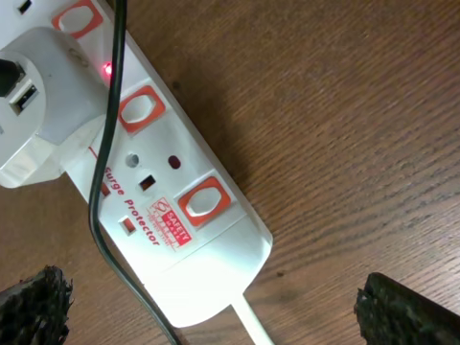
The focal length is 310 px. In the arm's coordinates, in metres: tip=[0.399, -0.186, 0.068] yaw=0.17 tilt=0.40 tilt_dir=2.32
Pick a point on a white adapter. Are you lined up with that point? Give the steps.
White adapter: at (26, 132)
Where the gripper would land: (244, 232)
Error right in the image ≈ -0.087 m
Error up in the image ≈ 0.046 m
Image right, in the arm's axes = (cos(yaw), sin(yaw)) = (cos(0.17), sin(0.17)) = (0.986, 0.169)
Image up, in the arm's axes = (-sin(yaw), cos(yaw)) = (-0.169, 0.986)
Move = error right × image right + error up × image up = -0.087 × (0.986, 0.169) + 0.046 × (-0.169, 0.986) = (-0.094, 0.031) m
Goal = tip + move = (0.399, -0.186) + (-0.094, 0.031) = (0.305, -0.155) m
Distance to move = √((-0.094)² + 0.031²) = 0.099 m
Lined up (within 0.02 m)? 0.099 ≥ 0.02, so no
